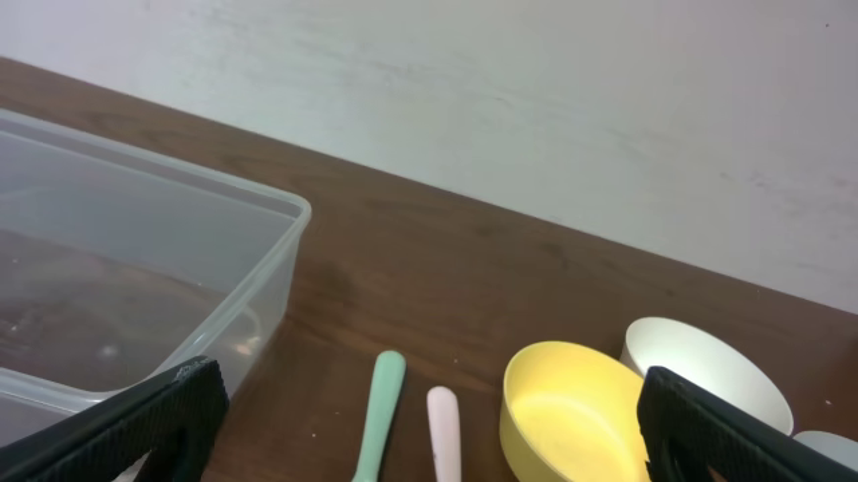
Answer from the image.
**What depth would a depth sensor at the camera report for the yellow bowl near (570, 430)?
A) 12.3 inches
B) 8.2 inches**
A)

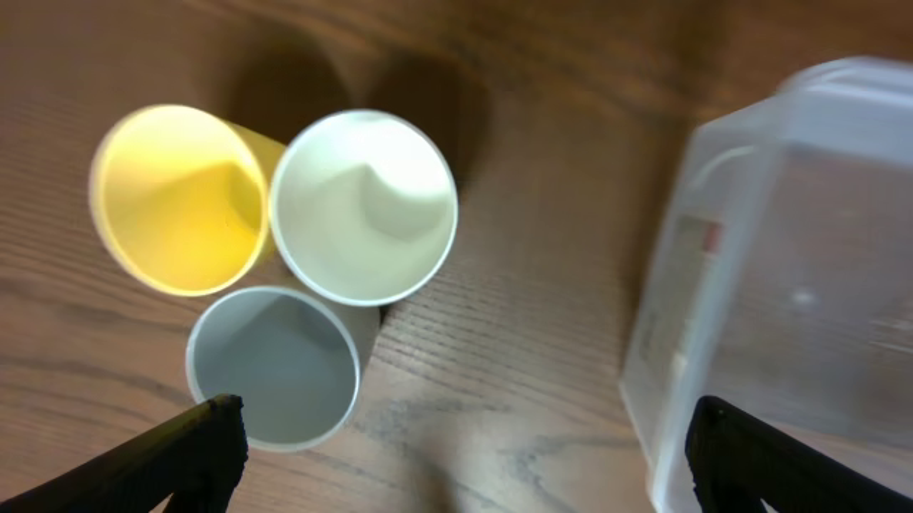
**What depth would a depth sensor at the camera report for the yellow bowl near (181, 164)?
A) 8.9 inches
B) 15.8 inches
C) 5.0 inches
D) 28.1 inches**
A)

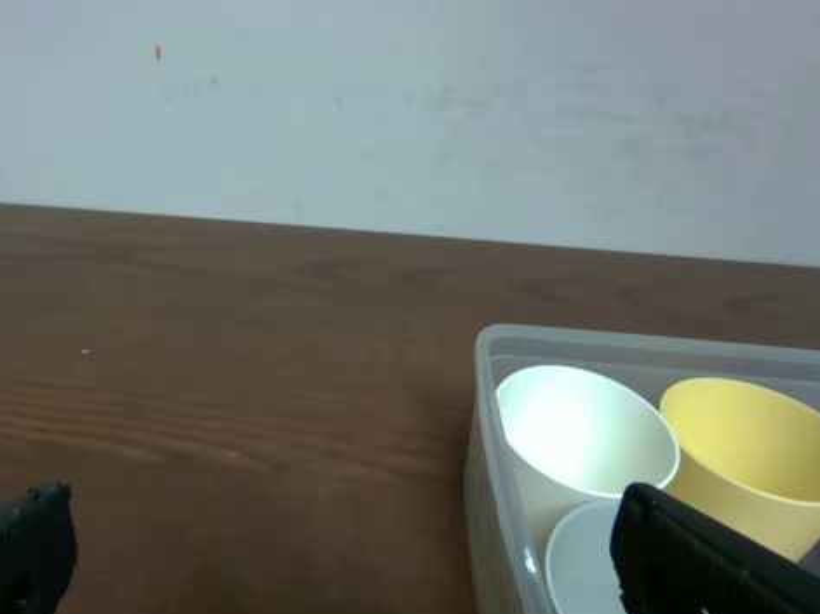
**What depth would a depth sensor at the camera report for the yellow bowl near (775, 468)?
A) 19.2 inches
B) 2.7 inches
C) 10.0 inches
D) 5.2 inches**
C)

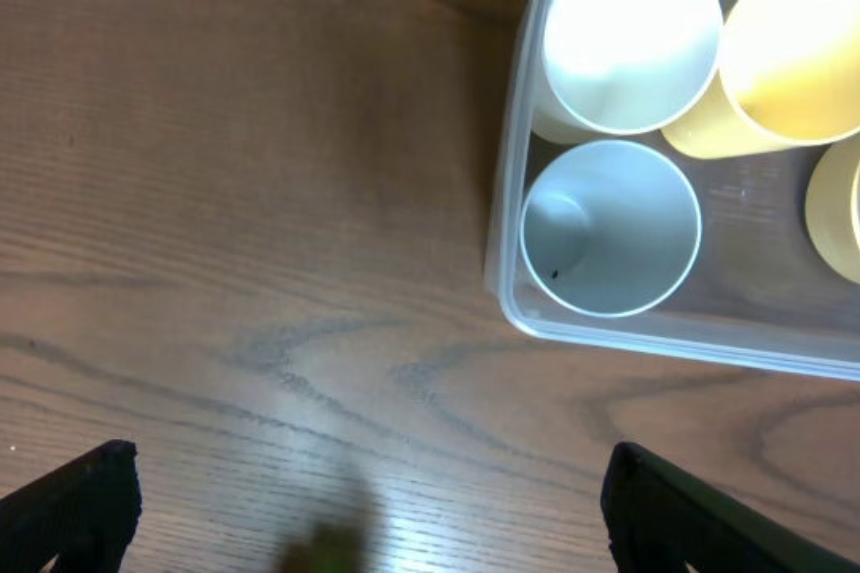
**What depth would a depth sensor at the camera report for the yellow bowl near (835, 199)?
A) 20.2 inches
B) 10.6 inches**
B)

